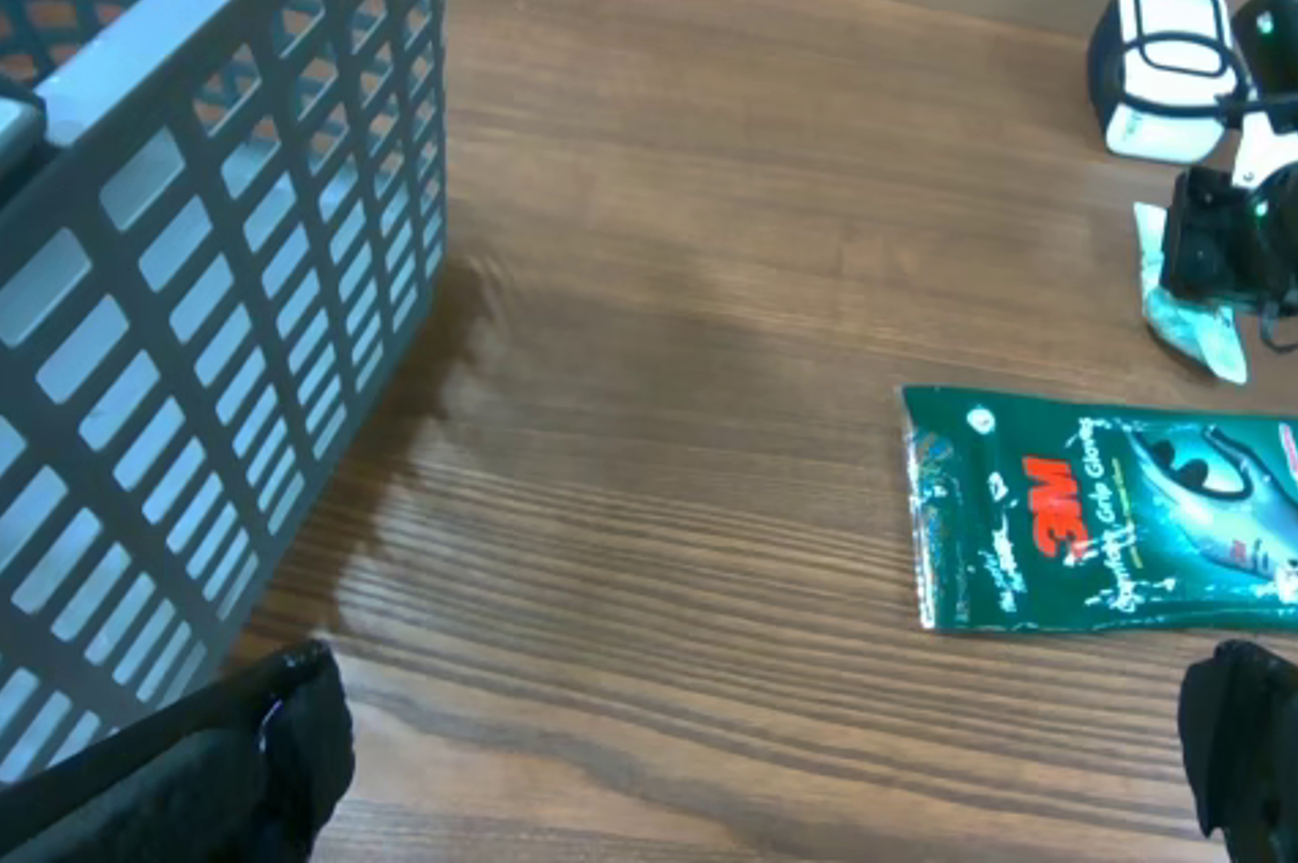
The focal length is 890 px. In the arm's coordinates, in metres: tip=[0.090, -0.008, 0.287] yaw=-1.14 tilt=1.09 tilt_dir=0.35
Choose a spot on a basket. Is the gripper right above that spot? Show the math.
Basket: pixel (170, 31)
Going straight down, the gripper lands: below the image
Gap right in the image ≈ -0.139 m
Gap up in the image ≈ 0.159 m
Image right, in the arm's axes = (cos(yaw), sin(yaw)) = (cos(-1.14), sin(-1.14)) = (0.418, -0.909)
Image up, in the arm's axes = (-sin(yaw), cos(yaw)) = (0.909, 0.418)
Move = gap right × image right + gap up × image up = -0.139 × (0.418, -0.909) + 0.159 × (0.909, 0.418) = (0.086, 0.193) m
Goal = tip + move = (0.090, -0.008) + (0.086, 0.193) = (0.176, 0.185) m
Distance to move = √(0.086² + 0.193²) = 0.211 m
Lined up (within 0.02 m)? 0.211 ≥ 0.02, so no
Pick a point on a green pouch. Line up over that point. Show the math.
Green pouch: pixel (1113, 517)
Going straight down, the gripper lands: below the image
Gap right in the image ≈ 0.226 m
Gap up in the image ≈ 0.182 m
Image right, in the arm's axes = (cos(yaw), sin(yaw)) = (cos(-1.14), sin(-1.14)) = (0.418, -0.909)
Image up, in the arm's axes = (-sin(yaw), cos(yaw)) = (0.909, 0.418)
Move = gap right × image right + gap up × image up = 0.226 × (0.418, -0.909) + 0.182 × (0.909, 0.418) = (0.260, -0.129) m
Goal = tip + move = (0.090, -0.008) + (0.260, -0.129) = (0.350, -0.137) m
Distance to move = √(0.260² + (-0.129)²) = 0.290 m
Already lined up (within 0.02 m)? 0.290 ≥ 0.02, so no
